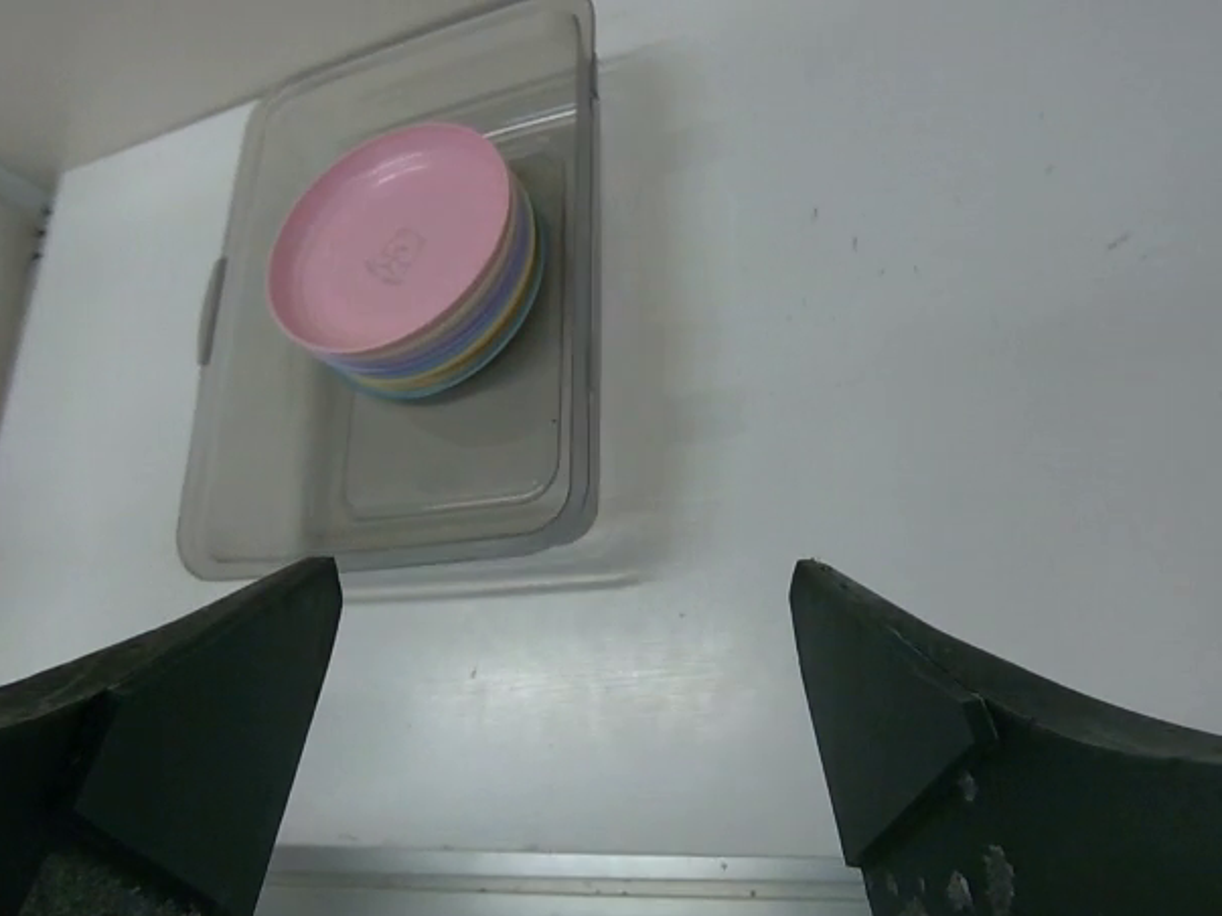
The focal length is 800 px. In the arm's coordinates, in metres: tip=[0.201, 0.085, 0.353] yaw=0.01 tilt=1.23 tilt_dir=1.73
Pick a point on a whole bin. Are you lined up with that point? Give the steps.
Whole bin: pixel (452, 475)
Where the gripper would land if lowered vertically: (816, 694)
Gap right in the picture: about -0.245 m
Gap up in the picture: about 0.158 m
Picture right, in the arm's axes = (cos(yaw), sin(yaw)) = (cos(0.01), sin(0.01)) = (1.000, 0.010)
Picture up, in the arm's axes = (-sin(yaw), cos(yaw)) = (-0.010, 1.000)
Move = gap right * picture right + gap up * picture up = -0.245 * (1.000, 0.010) + 0.158 * (-0.010, 1.000) = (-0.247, 0.156) m
New position = tip + move = (0.201, 0.085) + (-0.247, 0.156) = (-0.046, 0.241) m
Length of the move = sqrt((-0.247)^2 + 0.156^2) = 0.292 m
Lined up (within 0.02 m)? 0.292 >= 0.02, so no
